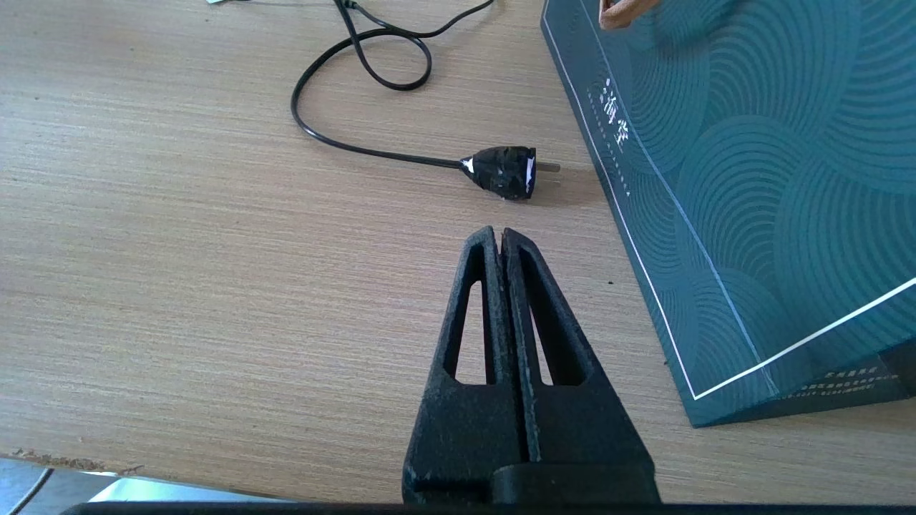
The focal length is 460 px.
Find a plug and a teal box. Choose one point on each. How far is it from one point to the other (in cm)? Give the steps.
Plug: pixel (501, 169), depth ≈ 26.9 cm
Teal box: pixel (742, 99), depth ≈ 16.9 cm
Gap in the image plane ≈ 8.1 cm
Depth gap = 26.9 - 16.9 = 10.0 cm
Total distance = √(gap in the image plane² + depth gap²) = √(8.1² + 10.0²) = 12.9 cm
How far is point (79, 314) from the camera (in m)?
0.237
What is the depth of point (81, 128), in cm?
29.8
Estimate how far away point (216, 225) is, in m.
0.265
